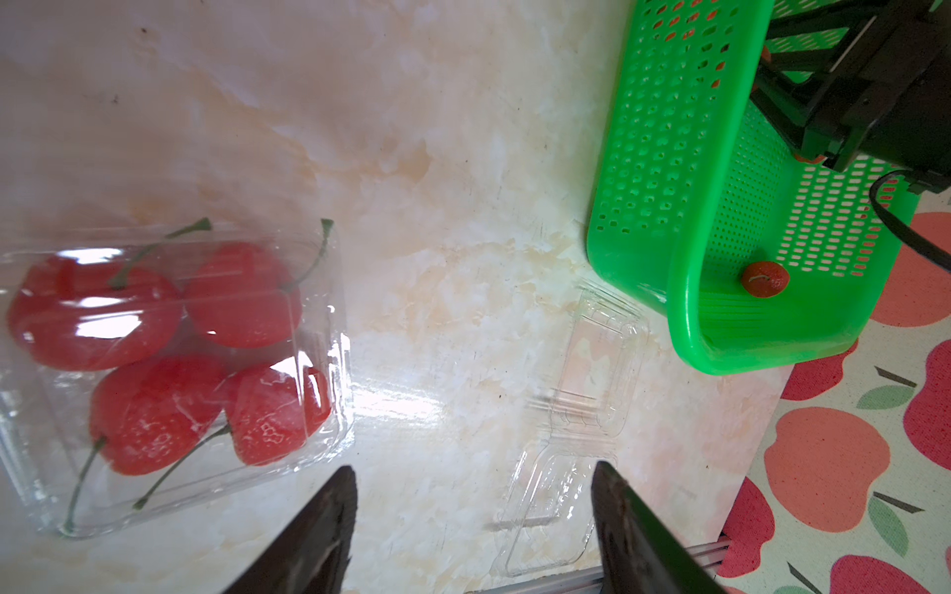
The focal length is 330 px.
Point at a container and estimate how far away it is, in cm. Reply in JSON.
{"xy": [180, 355], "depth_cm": 12.5}
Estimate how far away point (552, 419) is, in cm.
28.1
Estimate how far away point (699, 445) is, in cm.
44.9
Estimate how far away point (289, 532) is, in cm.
7.0
